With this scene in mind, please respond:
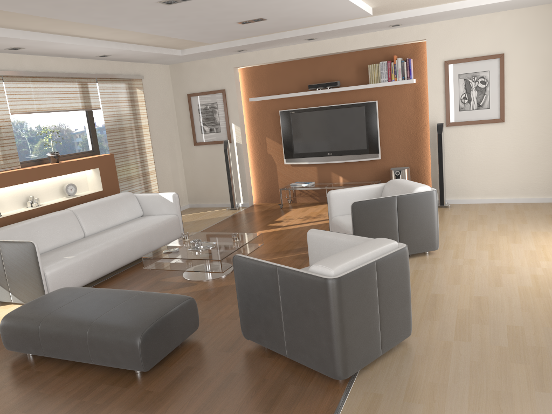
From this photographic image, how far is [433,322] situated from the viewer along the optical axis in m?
3.39

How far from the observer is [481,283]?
3961 mm

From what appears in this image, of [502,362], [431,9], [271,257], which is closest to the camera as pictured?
[502,362]

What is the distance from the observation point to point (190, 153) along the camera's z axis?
332 inches

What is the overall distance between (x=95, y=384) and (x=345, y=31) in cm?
532

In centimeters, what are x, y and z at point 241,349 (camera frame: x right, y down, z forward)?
(-24, 98, 328)

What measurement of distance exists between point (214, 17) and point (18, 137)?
9.76 ft

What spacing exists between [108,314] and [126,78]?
4914 mm

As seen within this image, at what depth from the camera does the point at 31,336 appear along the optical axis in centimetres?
331

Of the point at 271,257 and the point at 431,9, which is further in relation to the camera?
the point at 431,9

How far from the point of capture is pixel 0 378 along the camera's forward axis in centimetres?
323

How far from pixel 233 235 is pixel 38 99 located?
9.97ft

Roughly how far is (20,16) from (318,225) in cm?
409

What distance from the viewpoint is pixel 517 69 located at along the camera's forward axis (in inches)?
244

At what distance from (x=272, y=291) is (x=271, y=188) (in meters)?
5.34

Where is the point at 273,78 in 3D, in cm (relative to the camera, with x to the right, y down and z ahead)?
(-5, -209, 779)

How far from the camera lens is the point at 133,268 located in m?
5.37

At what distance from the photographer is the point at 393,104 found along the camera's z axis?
7144 millimetres

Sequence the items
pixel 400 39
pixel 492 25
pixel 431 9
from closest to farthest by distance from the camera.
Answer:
pixel 431 9 → pixel 492 25 → pixel 400 39

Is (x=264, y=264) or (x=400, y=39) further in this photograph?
(x=400, y=39)

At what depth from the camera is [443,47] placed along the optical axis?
648cm

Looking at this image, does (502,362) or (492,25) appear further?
(492,25)

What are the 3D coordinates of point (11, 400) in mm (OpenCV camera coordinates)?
(-1629, 1192, 2940)
